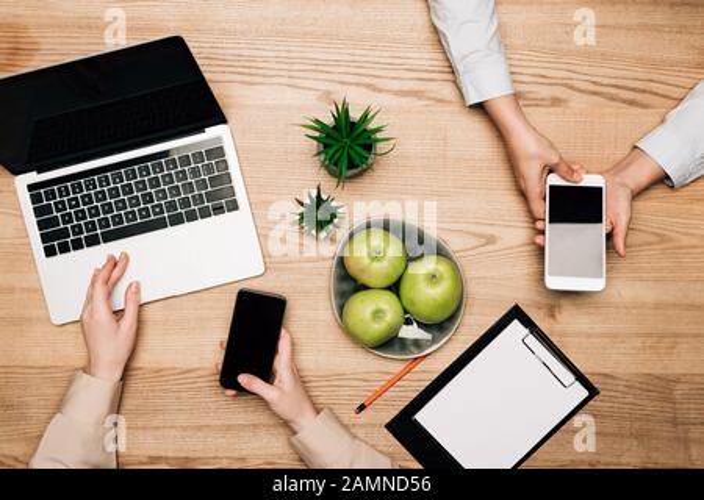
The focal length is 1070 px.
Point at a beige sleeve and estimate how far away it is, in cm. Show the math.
Location: (335, 447)
Endpoints: (293, 436), (396, 466)
Apparent span = √((396 - 293)² + (466 - 436)²) = 107 px
Physical span ≈ 13.6 cm
Depth = focal length × physical span / apparent span = 1070 × 13.6 / 107 = 136.0 cm
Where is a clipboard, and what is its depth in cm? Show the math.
Location: (495, 400)
Endpoints: (407, 449), (567, 358)
Apparent span = √((567 - 407)² + (449 - 358)²) = 184 px
Physical span ≈ 23.7 cm
Depth = focal length × physical span / apparent span = 1070 × 23.7 / 184 = 137.8 cm
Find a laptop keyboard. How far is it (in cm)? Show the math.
Location: (133, 197)
Endpoints: (36, 221), (230, 175)
Apparent span = √((230 - 36)² + (221 - 175)²) = 199 px
Physical span ≈ 25.6 cm
Depth = focal length × physical span / apparent span = 1070 × 25.6 / 199 = 137.6 cm
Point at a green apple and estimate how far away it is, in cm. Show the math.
Location: (431, 289)
Endpoints: (424, 322), (437, 255)
Apparent span = √((437 - 424)² + (322 - 255)²) = 68 px
Physical span ≈ 8.5 cm
Depth = focal length × physical span / apparent span = 1070 × 8.5 / 68 = 133.8 cm
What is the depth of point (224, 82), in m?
1.409
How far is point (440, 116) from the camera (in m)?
1.410
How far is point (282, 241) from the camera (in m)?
1.399
